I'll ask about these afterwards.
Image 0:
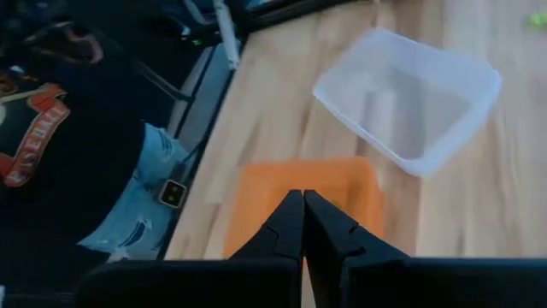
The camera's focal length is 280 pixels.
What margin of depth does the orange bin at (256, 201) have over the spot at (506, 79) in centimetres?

By about 10.4 centimeters.

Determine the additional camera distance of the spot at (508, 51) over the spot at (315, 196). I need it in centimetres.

Close to 24.0 centimeters.

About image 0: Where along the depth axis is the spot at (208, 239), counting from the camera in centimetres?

Roughly 46.0 centimeters from the viewpoint.

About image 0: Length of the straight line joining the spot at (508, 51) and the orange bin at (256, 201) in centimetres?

They're about 38.6 centimeters apart.

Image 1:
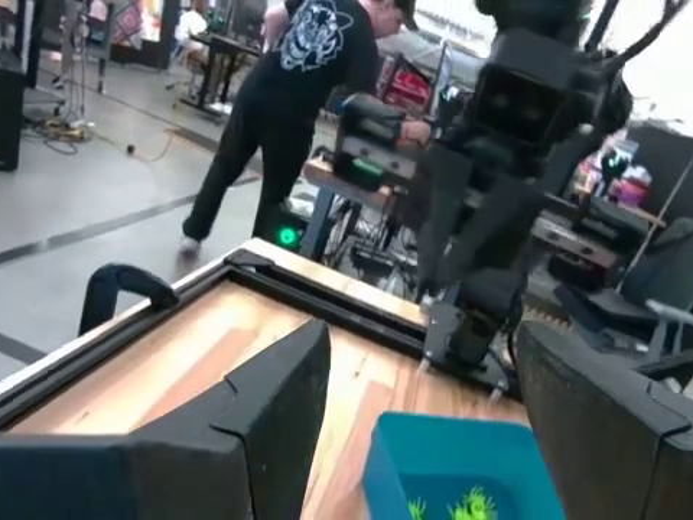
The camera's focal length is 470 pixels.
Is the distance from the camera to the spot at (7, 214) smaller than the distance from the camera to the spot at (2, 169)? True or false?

true

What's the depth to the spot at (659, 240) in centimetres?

The camera is 245.7 centimeters from the spot at (659, 240).

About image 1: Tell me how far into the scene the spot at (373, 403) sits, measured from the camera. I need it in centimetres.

It's roughly 54.1 centimeters from the lens.

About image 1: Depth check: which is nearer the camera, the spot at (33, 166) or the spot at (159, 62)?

The closer one is the spot at (33, 166).

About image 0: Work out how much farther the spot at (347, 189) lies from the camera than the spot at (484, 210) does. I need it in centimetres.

The spot at (347, 189) sits 8.9 centimeters further back.

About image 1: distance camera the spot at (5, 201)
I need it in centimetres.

It's about 264.4 centimeters away.

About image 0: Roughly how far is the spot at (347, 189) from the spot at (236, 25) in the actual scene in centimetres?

Roughly 50.0 centimeters.

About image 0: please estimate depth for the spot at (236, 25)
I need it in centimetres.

Depth: 66.3 centimeters.

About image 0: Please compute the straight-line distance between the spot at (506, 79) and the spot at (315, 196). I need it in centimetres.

It comes to 35.8 centimeters.

